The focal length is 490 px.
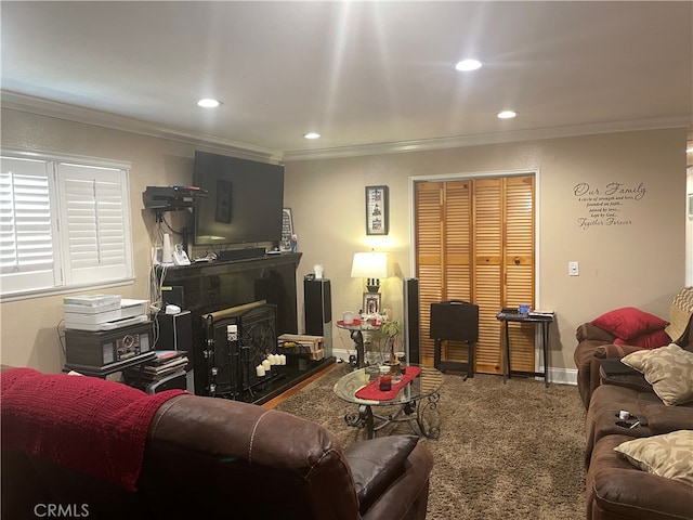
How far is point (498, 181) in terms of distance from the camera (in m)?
4.81

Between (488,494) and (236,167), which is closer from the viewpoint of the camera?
(488,494)

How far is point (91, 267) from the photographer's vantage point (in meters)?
3.48

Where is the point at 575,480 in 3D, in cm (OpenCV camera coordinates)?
(131, 126, 282)

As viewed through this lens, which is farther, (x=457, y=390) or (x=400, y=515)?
(x=457, y=390)

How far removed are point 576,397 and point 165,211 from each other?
3.81 m

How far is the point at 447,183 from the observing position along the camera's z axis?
5.01 meters

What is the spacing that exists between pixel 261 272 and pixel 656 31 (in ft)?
12.4

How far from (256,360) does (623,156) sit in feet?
12.4

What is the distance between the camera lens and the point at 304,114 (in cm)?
367

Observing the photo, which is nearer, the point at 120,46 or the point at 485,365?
the point at 120,46

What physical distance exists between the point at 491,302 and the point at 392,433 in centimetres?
202

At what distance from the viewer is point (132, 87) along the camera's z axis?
291 cm

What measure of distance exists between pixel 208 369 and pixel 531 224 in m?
3.25

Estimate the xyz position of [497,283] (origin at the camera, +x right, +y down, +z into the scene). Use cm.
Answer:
(151, 23, 491)

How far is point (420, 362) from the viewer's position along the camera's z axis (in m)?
5.26

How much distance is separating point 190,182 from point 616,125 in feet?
12.4

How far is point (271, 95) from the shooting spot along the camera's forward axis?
10.3 feet

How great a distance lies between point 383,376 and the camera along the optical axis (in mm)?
3389

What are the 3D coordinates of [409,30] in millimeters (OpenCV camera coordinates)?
(276, -999, 2146)

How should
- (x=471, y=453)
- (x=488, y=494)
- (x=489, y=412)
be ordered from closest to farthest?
(x=488, y=494)
(x=471, y=453)
(x=489, y=412)

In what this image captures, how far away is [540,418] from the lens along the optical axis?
376 centimetres

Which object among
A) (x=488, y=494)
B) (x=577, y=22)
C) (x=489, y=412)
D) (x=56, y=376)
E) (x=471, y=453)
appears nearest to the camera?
(x=56, y=376)
